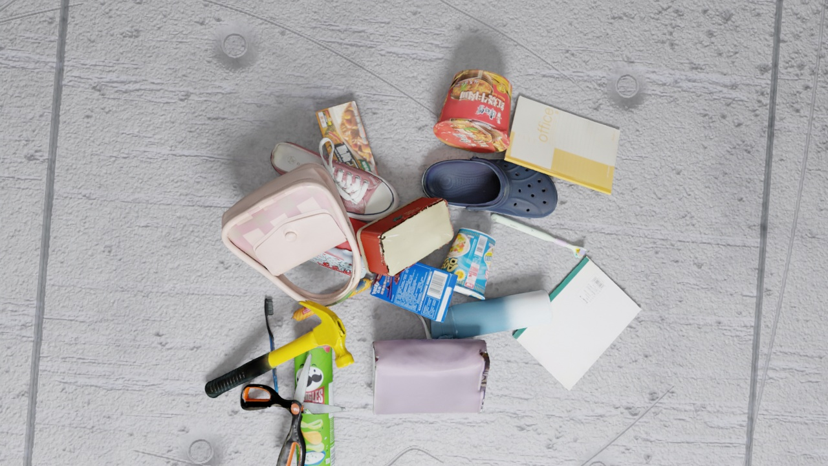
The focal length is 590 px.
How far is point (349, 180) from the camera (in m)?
0.978
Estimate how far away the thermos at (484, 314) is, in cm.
107.6
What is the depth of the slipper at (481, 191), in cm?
106.9
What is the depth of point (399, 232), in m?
0.978
